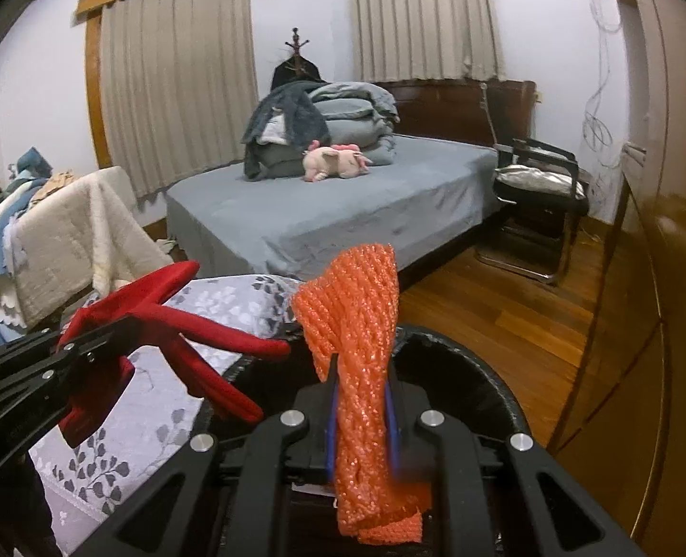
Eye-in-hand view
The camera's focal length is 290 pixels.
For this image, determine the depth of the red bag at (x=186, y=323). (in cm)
14.9 cm.
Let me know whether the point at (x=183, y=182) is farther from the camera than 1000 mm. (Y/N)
Y.
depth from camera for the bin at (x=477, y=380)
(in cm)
28.8 cm.
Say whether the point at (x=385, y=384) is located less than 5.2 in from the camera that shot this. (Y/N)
Y.
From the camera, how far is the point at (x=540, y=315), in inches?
40.9 in.
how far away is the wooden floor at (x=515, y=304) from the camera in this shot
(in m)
1.115 m.
